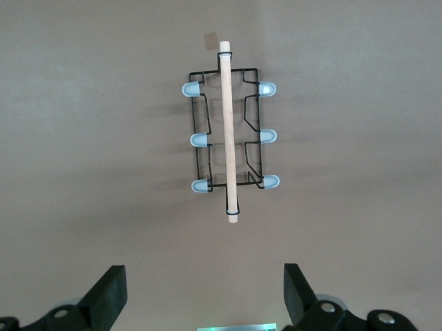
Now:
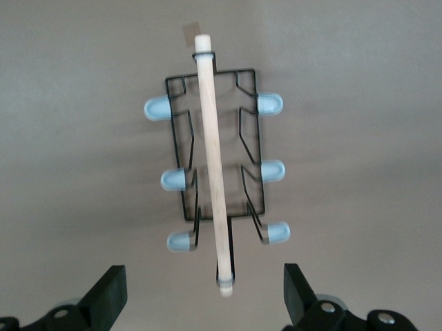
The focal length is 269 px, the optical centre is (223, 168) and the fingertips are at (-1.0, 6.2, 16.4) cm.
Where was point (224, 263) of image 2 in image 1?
[232, 199]
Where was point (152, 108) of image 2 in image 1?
[187, 89]
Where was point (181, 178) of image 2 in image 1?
[204, 138]
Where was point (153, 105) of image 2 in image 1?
[188, 87]
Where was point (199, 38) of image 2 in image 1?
[222, 42]
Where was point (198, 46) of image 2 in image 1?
[221, 48]
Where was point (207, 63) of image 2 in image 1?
[227, 59]
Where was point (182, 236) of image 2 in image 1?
[202, 182]
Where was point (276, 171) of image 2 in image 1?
[271, 136]
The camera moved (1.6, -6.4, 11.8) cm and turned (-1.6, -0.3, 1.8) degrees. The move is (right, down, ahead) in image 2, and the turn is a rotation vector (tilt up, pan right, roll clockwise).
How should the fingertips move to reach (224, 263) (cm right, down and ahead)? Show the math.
Match in image 1: (232, 199)
Lens distortion: small
With the camera's turn undone = (232, 199) rotated by (1.6, 0.3, -1.8) degrees = (234, 191)
Shift in y = 191 - 263 = -72 px
Pixels from centre = 191 - 168 = 23 px
Depth = (focal length × move down - pixels from centre × move ahead) / shift = (269 × (-6.4) - 23 × 11.8) / (-72) = (-1721.6 - 271.4) / (-72) = -1993 / (-72) = 27.7 cm
Right of the camera = (x - centre x) × depth / focal length = (224 - 223) × 27.7 / 269 = 0.1 cm
Down from the camera = (y - centre y) × depth / focal length = (263 - 168) × 27.7 / 269 = 9.8 cm
From the fingertips = (right, down, depth) - fingertips = (0.1, 9.8, 27.7) - (-1.0, 6.2, 16.4) = (1.1, 3.6, 11.3) cm
Between the fingers? no
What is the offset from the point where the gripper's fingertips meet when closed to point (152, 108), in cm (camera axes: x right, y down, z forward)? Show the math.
Match in image 1: (187, 89)
Lens distortion: small
With the camera's turn undone = (187, 89) rotated by (1.6, 0.3, -1.8) degrees = (186, 82)
Shift in x = 186 - 152 = 34 px
Pixels from centre = 186 - 223 = -37 px
Depth = (focal length × move right - pixels from centre × move ahead) / shift = (269 × 1.6 - (-37) × 11.8) / 34 = (430.4 - (-436.6)) / 34 = 867 / 34 = 25.5 cm
Right of the camera = (x - centre x) × depth / focal length = (152 - 223) × 25.5 / 269 = -6.7 cm
Down from the camera = (y - centre y) × depth / focal length = (108 - 168) × 25.5 / 269 = -5.7 cm
From the fingertips = (right, down, depth) - fingertips = (-6.7, -5.7, 25.5) - (-1.0, 6.2, 16.4) = (-5.7, -11.9, 9.1) cm
Between the fingers? no
